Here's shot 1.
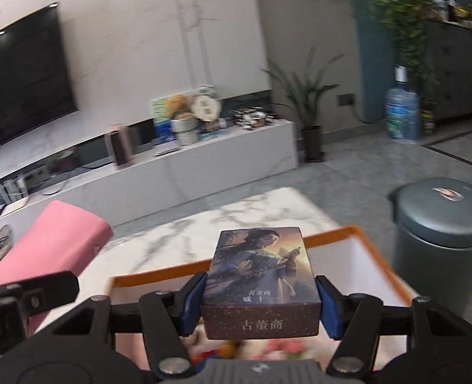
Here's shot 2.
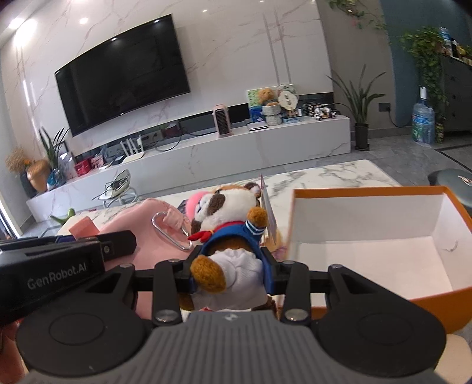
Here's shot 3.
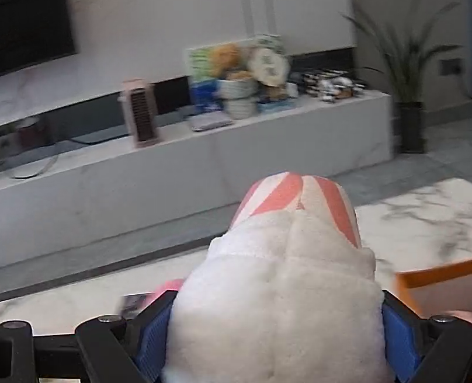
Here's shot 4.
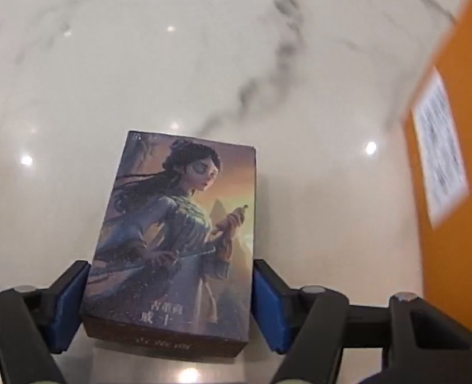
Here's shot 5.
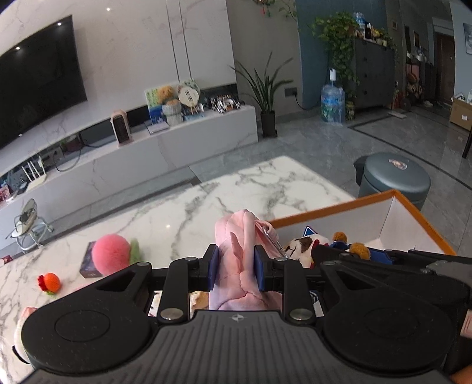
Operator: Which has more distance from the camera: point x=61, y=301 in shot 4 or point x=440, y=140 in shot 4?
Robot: point x=440, y=140 in shot 4
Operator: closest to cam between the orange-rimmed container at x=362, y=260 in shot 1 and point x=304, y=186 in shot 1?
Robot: the orange-rimmed container at x=362, y=260 in shot 1
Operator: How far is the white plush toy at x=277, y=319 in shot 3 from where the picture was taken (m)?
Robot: 0.11 m
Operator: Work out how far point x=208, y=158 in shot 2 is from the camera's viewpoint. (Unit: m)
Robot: 1.57 m
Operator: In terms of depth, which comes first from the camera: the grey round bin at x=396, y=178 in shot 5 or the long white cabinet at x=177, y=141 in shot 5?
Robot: the grey round bin
